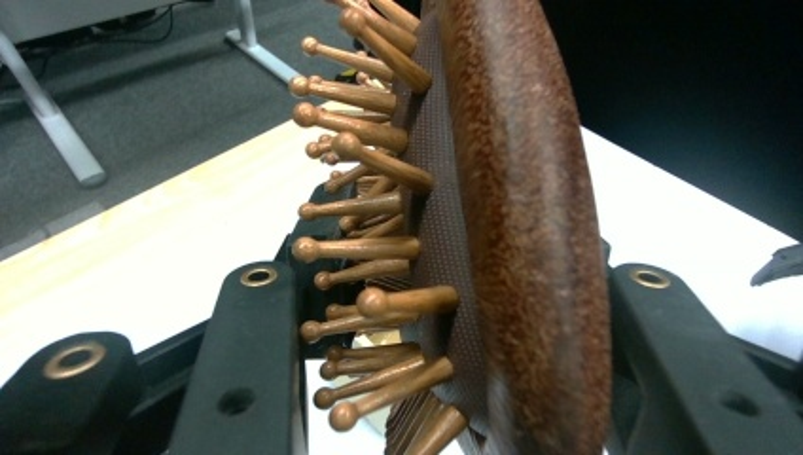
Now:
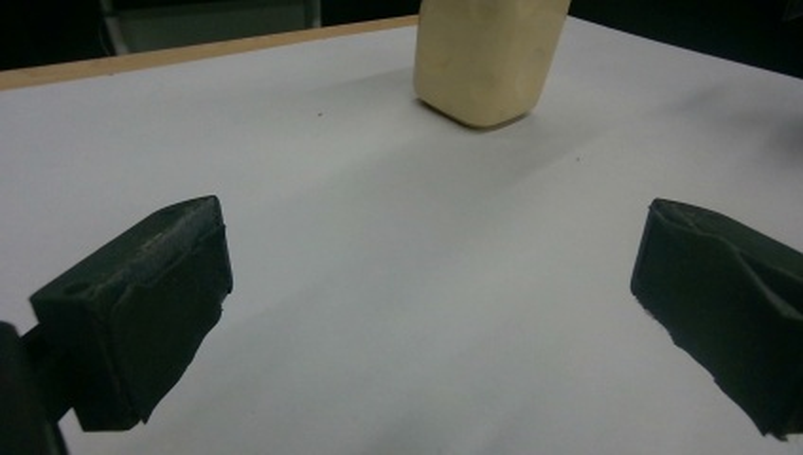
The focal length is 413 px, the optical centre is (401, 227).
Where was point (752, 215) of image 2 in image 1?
out of view
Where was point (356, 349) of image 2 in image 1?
out of view
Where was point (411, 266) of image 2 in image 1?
out of view
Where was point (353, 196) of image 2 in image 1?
out of view
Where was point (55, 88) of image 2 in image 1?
out of view
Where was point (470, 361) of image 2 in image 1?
out of view
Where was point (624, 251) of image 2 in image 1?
out of view
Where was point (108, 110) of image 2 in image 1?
out of view
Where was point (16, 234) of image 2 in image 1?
out of view
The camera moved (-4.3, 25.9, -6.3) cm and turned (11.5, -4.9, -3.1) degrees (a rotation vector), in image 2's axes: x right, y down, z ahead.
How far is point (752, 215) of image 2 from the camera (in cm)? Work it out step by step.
Same point in image 1: out of view, so can't triangulate
Depth by eye ≈ 25.4 cm
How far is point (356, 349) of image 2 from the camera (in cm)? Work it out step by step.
Same point in image 1: out of view, so can't triangulate
Depth by eye ≈ 15.5 cm
